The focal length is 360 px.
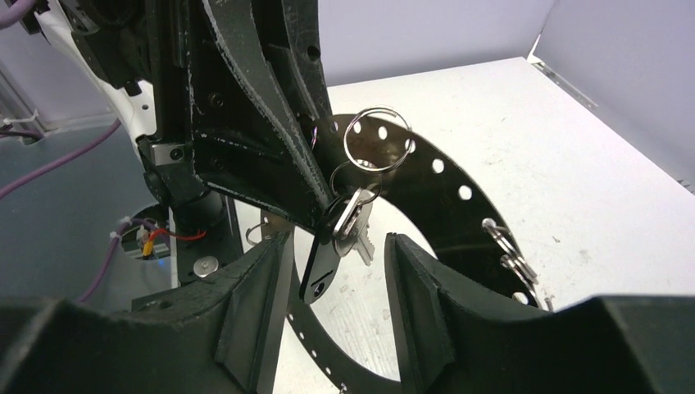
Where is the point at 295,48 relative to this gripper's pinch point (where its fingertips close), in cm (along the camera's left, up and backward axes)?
(1.8, 8.2, -0.2)

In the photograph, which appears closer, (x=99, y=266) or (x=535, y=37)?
(x=99, y=266)

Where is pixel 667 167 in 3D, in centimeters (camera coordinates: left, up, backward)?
(-57.5, 5.2, -62.6)

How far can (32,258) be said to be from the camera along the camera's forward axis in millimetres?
442

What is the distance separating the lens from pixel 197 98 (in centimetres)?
15.1

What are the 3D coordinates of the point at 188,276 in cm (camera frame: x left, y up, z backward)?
(19.0, -9.7, -43.1)

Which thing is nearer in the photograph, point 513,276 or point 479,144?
point 513,276

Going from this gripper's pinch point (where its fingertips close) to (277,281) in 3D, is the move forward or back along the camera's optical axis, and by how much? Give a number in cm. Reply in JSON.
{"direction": "back", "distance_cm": 2.6}

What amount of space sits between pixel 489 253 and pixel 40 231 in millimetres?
580

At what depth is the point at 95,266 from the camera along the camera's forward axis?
1.445 feet

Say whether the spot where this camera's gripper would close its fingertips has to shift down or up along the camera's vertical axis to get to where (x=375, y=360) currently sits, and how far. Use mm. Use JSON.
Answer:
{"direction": "down", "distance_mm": 159}

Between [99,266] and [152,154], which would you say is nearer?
[152,154]

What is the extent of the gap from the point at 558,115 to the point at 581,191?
206 mm

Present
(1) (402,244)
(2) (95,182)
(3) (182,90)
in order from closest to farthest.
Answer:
(1) (402,244) < (3) (182,90) < (2) (95,182)

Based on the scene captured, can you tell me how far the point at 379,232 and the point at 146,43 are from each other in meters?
0.363

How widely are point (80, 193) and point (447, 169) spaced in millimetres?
585

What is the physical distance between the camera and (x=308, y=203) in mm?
136

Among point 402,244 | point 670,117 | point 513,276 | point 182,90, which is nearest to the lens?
point 513,276

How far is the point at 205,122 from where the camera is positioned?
15.7 centimetres

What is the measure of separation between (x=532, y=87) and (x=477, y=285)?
0.803 m

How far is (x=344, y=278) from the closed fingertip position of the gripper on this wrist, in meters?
0.309

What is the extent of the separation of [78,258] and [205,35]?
1.438 ft

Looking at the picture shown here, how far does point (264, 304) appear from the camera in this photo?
0.105 m

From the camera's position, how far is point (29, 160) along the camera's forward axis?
0.552 meters

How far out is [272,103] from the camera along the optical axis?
5.30 inches

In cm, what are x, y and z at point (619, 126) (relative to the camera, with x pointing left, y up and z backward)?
(-54.1, 13.7, -69.4)

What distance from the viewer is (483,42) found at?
2.616 ft
